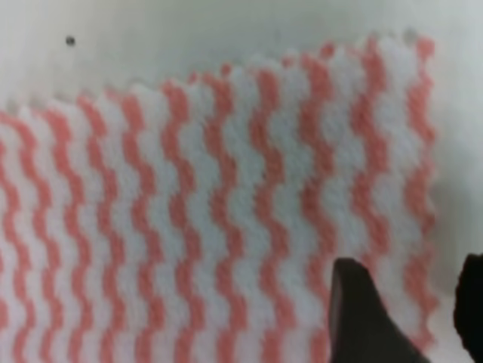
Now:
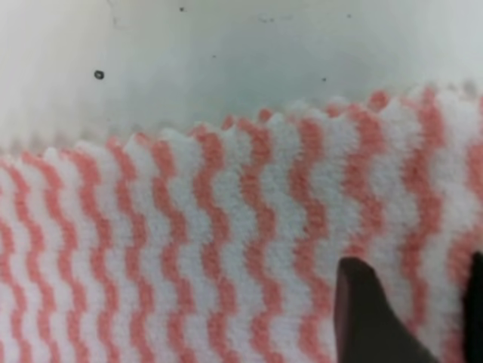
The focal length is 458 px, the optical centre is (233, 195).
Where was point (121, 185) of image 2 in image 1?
[92, 141]
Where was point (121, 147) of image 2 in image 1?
[91, 103]
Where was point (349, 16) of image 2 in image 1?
out of view
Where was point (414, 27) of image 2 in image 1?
out of view
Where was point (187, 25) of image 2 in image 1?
out of view
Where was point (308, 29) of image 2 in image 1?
out of view
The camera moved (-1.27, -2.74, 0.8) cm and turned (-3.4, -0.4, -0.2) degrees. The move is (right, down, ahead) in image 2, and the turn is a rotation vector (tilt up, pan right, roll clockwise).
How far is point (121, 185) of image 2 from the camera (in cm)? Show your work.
Match in image 1: (92, 141)
Lens distortion: small
Without the rotation = (92, 141) rotated by (3.4, 0.4, 0.2) degrees = (95, 113)
Shift in y = 113 − 185 = -72 px
Pixels from centre = 113 − 195 = -82 px
Depth = (focal length × move down − pixels from centre × move ahead) / shift = (458 × (-2.74) − (-82) × 0.8) / (-72) = (-1254.92 − (-65.6)) / (-72) = -1189.32 / (-72) = 16.5 cm
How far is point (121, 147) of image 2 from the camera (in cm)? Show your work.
Match in image 1: (91, 103)
Lens distortion: small
Without the rotation = (91, 103) rotated by (3.4, 0.4, 0.2) degrees = (93, 74)
Shift in y = 74 − 147 = -73 px
Pixels from centre = 74 − 195 = -121 px
Depth = (focal length × move down − pixels from centre × move ahead) / shift = (458 × (-2.74) − (-121) × 0.8) / (-73) = (-1254.92 − (-96.8)) / (-73) = -1158.12 / (-73) = 15.9 cm
